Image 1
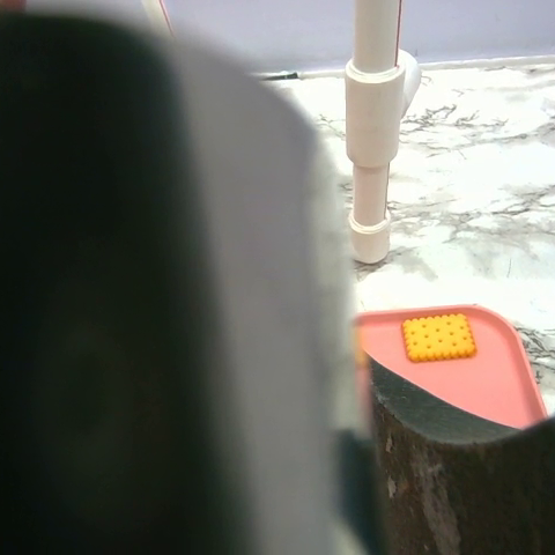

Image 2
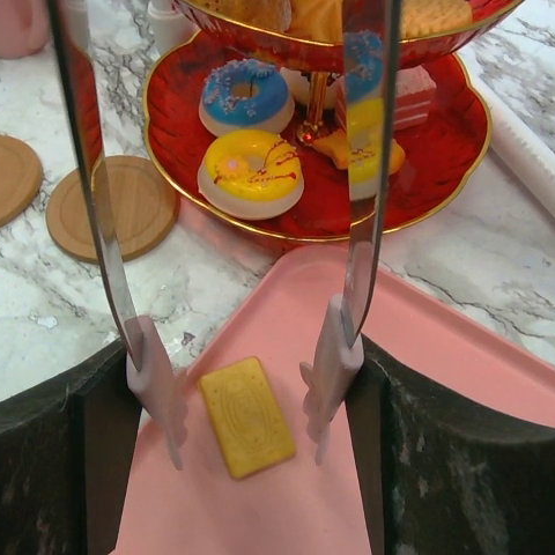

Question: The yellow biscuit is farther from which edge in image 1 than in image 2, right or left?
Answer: left

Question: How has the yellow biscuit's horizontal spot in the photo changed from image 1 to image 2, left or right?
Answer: left

